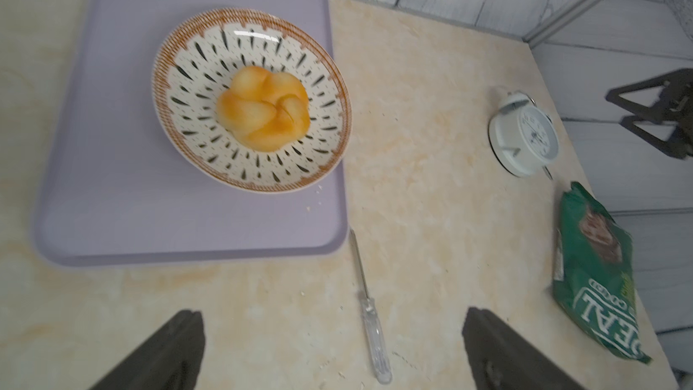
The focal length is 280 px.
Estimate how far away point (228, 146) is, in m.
0.286
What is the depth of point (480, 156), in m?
0.480
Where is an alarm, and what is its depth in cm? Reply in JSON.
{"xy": [522, 135], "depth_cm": 46.6}
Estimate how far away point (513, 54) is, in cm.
67.1
